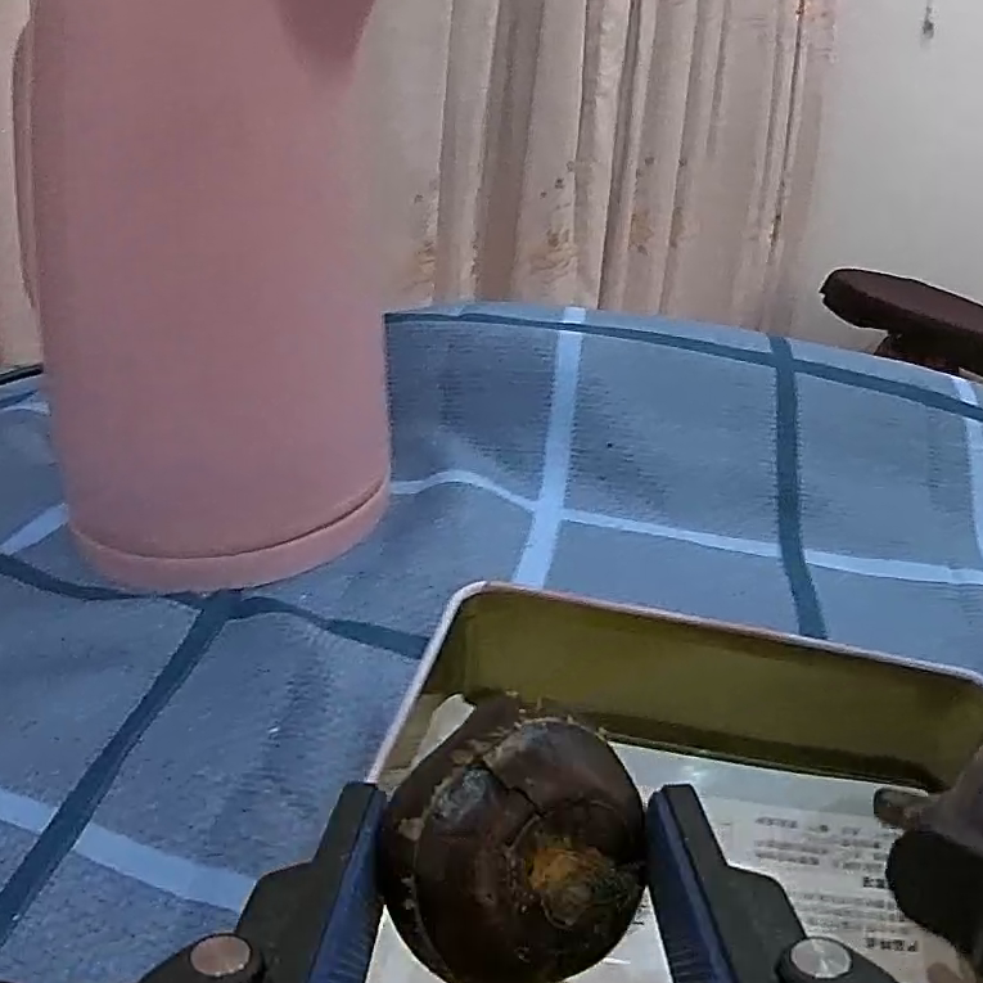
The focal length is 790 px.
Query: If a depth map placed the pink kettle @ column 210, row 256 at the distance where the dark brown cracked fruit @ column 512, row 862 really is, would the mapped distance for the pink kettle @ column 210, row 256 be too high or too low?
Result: Too low.
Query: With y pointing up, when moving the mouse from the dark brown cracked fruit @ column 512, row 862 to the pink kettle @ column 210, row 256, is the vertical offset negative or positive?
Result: Positive.
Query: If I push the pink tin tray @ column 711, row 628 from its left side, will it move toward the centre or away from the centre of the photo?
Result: Away from the centre.
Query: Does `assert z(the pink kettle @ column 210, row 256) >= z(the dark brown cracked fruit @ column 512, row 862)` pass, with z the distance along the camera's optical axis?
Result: Yes.
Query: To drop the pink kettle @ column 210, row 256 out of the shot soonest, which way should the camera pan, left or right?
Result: Right.
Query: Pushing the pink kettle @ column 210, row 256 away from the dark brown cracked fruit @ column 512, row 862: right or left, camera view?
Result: Left.
